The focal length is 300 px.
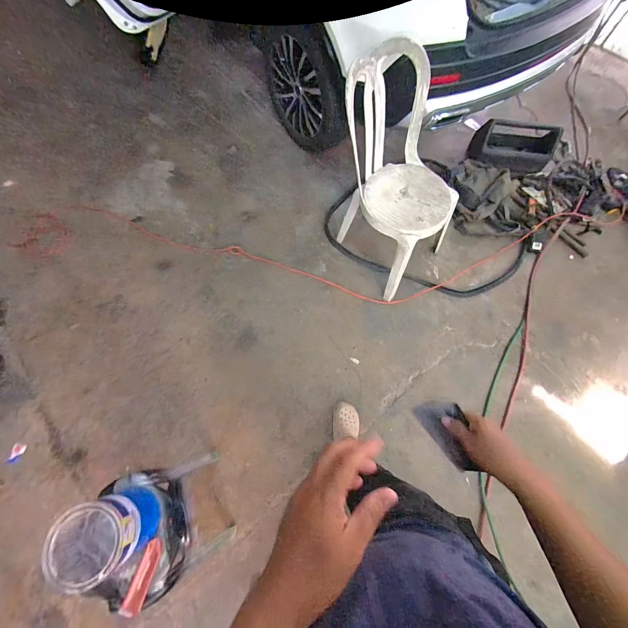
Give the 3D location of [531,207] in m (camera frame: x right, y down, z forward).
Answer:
(1.375, -0.673, 1.917)

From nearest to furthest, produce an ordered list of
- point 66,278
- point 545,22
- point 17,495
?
point 17,495 → point 545,22 → point 66,278

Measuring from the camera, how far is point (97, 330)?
5.513 feet

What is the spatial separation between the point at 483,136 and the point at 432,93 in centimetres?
76.0

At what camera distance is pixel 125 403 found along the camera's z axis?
147.8 centimetres

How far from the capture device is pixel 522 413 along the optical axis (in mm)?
1424

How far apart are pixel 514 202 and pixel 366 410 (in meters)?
1.65

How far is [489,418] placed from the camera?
58.33 inches

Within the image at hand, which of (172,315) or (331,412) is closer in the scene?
(331,412)

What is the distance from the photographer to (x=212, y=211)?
2.02 metres

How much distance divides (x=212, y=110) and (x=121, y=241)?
1.27m

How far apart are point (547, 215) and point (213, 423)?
225.8 centimetres

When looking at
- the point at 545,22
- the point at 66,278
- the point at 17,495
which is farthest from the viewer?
the point at 66,278

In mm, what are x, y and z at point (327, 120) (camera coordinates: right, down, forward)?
(79, -1124, 1757)

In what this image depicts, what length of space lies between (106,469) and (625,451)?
242.1 cm

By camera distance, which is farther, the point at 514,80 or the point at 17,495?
the point at 514,80

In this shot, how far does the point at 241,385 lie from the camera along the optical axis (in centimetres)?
145.6

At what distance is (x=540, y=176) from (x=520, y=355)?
4.404 feet

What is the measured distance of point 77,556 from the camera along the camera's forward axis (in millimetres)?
750

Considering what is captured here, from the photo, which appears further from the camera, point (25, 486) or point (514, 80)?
point (514, 80)

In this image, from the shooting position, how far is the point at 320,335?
5.279 ft

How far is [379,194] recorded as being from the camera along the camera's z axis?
141.8 cm

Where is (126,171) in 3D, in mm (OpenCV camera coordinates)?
(-1376, -1044, 2218)
